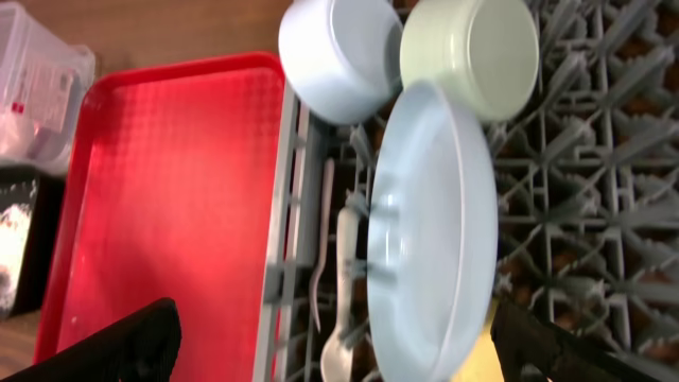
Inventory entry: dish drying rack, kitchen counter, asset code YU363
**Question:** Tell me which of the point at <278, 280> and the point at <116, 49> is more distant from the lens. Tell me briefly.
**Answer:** It would be the point at <116, 49>.

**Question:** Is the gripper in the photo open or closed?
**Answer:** The gripper is open, with its two dark fingers spread wide apart.

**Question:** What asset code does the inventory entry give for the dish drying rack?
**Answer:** The asset code given for the dish drying rack is YU363.

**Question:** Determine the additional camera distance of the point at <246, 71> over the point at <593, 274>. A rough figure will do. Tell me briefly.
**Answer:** It's 13cm deeper.

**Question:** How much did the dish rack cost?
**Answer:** The photo can't show what the dish rack cost.

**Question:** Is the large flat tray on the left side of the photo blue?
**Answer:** No, it's red.

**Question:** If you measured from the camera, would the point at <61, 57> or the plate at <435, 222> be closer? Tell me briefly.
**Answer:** That would be the plate at <435, 222>.

